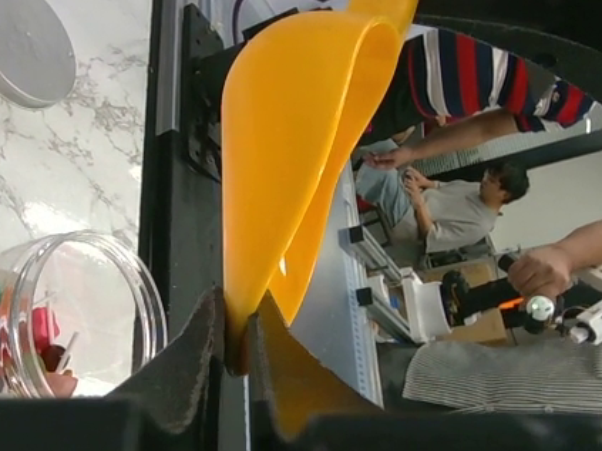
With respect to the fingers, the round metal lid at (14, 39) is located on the left.
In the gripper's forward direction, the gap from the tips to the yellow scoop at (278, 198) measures 0.4 inches.
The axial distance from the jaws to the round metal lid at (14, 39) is 9.1 inches.
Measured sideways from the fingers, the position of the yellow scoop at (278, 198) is 0.4 inches to the right.
